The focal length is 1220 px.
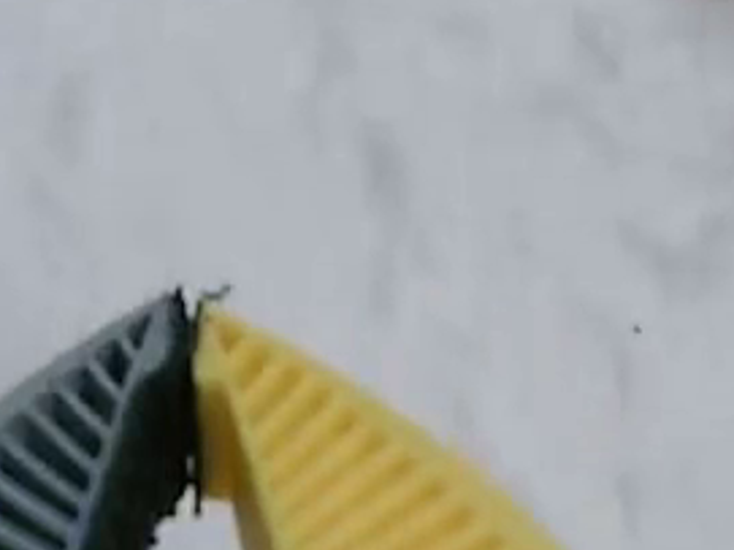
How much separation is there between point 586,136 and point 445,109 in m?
0.03

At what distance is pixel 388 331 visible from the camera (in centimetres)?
21.6

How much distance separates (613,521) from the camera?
20.3 cm

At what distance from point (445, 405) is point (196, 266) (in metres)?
0.05

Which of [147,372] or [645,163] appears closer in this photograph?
[147,372]

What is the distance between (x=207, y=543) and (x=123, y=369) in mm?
92

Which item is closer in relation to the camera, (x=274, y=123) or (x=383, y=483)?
(x=383, y=483)

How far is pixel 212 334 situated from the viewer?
0.13 meters

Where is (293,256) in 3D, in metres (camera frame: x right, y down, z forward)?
(-0.013, -0.003, 0.222)

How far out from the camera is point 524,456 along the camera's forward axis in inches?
8.15

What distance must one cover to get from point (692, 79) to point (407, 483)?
143 millimetres

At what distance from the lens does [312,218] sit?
22.4cm

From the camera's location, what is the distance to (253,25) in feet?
0.79

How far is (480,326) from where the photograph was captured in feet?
0.71

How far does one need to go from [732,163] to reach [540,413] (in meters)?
0.06

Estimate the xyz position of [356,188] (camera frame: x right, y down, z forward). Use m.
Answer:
(-0.002, -0.016, 0.226)

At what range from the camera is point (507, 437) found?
0.684 feet

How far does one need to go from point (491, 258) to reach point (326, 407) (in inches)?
4.16

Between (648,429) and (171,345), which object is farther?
(648,429)

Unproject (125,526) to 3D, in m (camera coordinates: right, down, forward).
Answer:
(-0.021, 0.021, 0.106)

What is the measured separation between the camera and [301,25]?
23.8 centimetres
